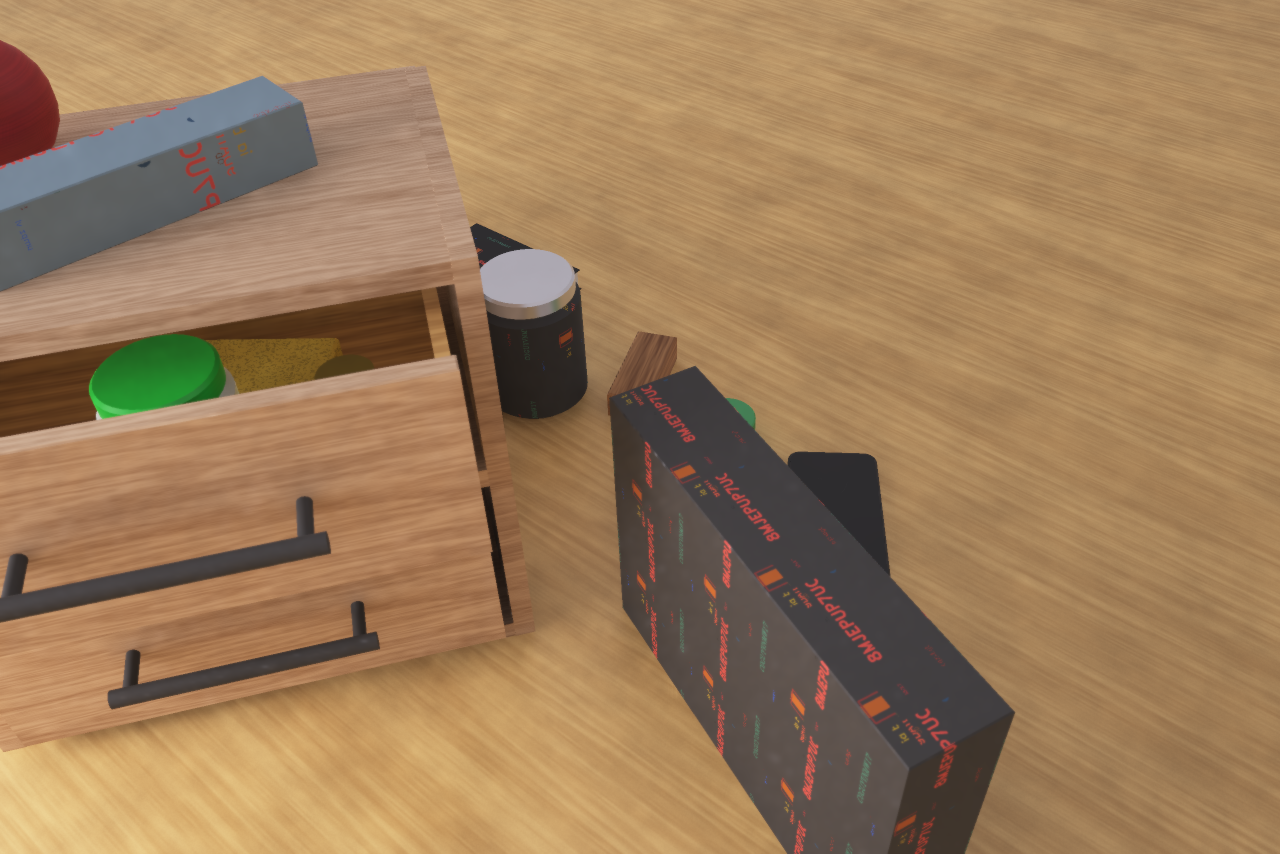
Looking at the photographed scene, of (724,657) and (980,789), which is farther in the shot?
(724,657)

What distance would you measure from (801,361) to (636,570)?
0.33 metres

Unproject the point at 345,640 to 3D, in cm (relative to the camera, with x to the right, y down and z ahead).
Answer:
(-17.3, 12.5, 64.7)

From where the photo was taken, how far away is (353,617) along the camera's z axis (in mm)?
663

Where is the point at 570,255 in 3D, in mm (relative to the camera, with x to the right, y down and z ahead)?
(-68, -169, 1087)

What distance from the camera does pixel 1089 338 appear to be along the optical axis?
0.97m

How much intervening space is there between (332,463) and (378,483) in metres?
0.03

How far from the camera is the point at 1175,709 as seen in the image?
693 millimetres

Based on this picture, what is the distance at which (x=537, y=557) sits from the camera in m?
0.80

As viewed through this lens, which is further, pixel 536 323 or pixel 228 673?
pixel 536 323

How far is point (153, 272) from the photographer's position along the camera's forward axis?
54.6 cm

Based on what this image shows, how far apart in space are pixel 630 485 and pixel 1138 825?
353mm

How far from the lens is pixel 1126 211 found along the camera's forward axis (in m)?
1.11

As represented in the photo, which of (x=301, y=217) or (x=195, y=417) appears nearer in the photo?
(x=195, y=417)

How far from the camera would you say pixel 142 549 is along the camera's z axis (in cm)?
53.1

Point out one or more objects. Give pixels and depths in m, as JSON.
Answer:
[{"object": "jar", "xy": [535, 332], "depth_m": 0.844}]

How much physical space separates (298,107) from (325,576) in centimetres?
25.1

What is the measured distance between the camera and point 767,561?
540 mm
